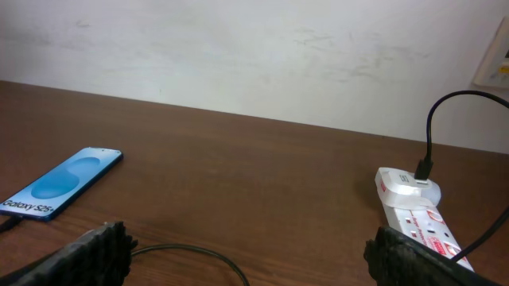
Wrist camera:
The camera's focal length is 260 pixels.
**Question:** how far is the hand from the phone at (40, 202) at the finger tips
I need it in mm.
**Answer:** 356 millimetres

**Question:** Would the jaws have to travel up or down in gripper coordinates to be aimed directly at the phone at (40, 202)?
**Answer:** down

